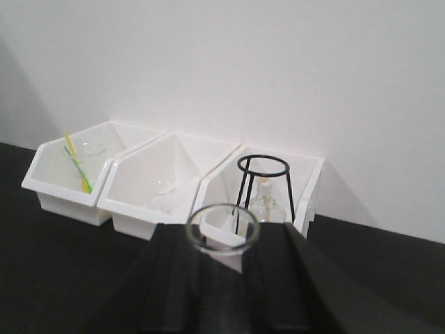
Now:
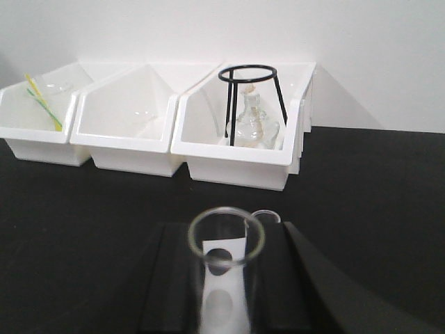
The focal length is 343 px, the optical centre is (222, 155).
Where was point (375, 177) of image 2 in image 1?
[370, 279]
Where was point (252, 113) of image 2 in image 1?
[263, 201]
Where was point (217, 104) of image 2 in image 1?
[232, 185]
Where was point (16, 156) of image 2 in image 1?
[42, 207]
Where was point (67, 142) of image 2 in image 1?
[95, 205]
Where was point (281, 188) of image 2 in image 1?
hidden
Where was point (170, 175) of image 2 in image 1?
hidden
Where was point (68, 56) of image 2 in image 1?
[102, 117]
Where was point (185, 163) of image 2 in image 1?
hidden
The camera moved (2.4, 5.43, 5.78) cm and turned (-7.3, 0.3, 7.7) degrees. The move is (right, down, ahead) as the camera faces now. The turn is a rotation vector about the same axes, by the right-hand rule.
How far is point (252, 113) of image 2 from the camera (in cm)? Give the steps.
In image 1: (263, 201)
Lens distortion: small
Without the rotation = (263, 201) rotated by (7.3, -0.3, -7.7) degrees = (264, 151)
Disparity in y = 151 - 113 = 38 px
Pixels from centre = 151 - 155 = -4 px
Depth = (focal length · move down - pixels from centre · move ahead) / disparity = (343 · 5.43 - (-4) · 5.78) / 38 = (1862.49 - (-23.12)) / 38 = 1885.61 / 38 = 49.6 cm
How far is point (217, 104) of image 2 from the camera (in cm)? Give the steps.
In image 1: (232, 185)
Lens distortion: small
Without the rotation = (232, 185) rotated by (7.3, -0.3, -7.7) degrees = (231, 140)
Disparity in y = 140 - 104 = 36 px
Pixels from centre = 140 - 155 = -15 px
Depth = (focal length · move down - pixels from centre · move ahead) / disparity = (343 · 5.43 - (-15) · 5.78) / 36 = (1862.49 - (-86.7)) / 36 = 1949.19 / 36 = 54.1 cm
